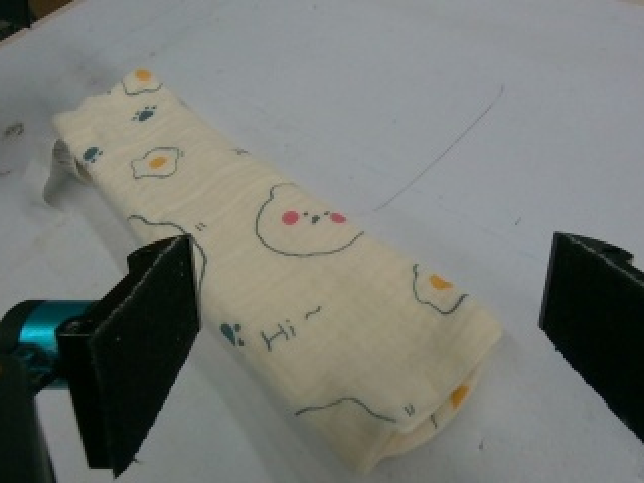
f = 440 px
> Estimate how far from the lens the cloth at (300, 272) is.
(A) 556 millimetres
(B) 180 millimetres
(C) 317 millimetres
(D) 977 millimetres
B
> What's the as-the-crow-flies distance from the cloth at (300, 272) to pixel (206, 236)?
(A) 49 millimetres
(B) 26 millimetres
A
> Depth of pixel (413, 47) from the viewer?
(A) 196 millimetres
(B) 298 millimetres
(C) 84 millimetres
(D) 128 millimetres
B
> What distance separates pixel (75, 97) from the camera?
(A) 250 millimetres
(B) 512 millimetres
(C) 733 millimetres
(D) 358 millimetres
D
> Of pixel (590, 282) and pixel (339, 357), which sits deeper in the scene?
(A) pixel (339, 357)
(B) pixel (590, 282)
A
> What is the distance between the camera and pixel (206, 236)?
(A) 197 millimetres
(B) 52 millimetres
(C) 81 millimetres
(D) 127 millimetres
A
